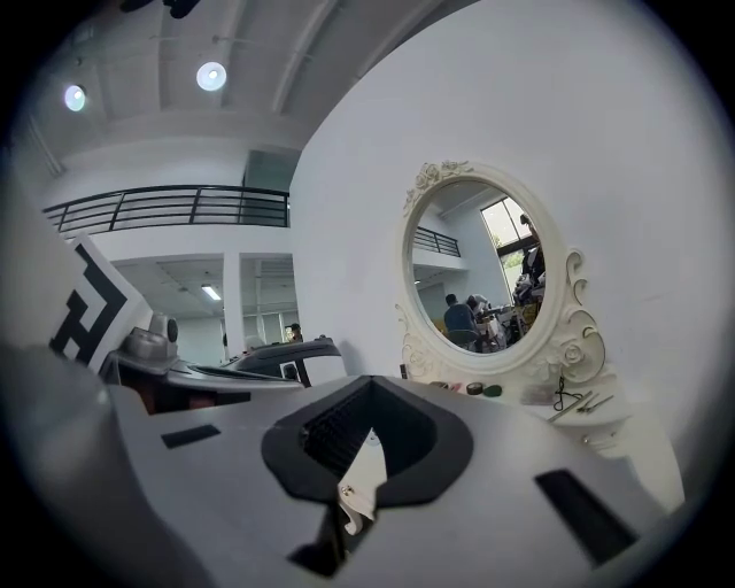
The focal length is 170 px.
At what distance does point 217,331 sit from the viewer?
196.11 inches

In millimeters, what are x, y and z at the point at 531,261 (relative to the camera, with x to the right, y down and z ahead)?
(410, -83, 346)

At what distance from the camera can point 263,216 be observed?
2.404 metres

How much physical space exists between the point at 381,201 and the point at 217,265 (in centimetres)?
311.2

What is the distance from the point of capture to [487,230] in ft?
1.425

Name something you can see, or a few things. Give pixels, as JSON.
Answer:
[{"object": "mirror", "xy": [487, 276]}]

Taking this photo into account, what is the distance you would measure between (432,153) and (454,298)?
1.711 ft

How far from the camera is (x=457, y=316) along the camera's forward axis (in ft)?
1.748

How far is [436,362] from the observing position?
1.849 feet

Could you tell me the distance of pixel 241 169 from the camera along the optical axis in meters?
2.529

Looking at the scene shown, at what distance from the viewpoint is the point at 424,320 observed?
24.43 inches

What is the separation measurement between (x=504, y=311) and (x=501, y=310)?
0.42 inches

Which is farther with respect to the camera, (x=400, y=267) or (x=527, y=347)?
(x=400, y=267)

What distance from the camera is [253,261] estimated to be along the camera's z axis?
2.421 meters

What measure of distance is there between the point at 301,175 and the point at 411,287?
7.729 feet

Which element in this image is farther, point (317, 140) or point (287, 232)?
point (287, 232)

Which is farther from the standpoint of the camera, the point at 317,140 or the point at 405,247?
the point at 317,140

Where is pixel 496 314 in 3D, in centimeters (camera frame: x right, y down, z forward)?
(36.0, 5.8, 43.1)
